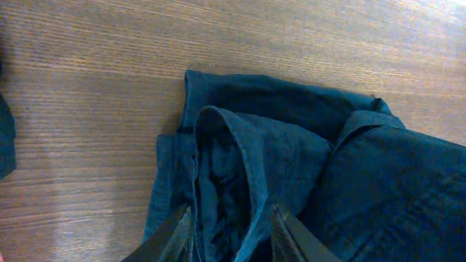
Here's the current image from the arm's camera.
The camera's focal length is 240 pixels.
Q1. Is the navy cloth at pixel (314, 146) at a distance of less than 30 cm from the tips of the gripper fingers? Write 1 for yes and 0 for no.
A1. 1

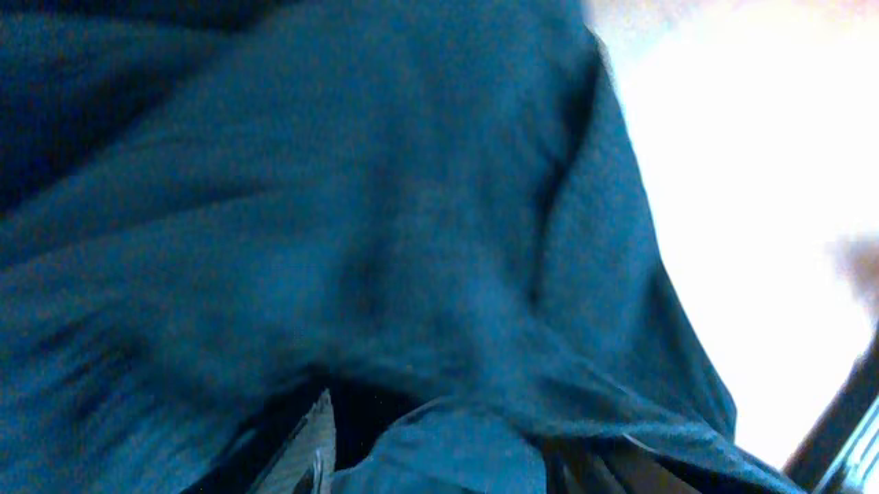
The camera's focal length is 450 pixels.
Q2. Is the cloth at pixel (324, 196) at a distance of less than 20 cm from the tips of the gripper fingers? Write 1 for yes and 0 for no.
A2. 1

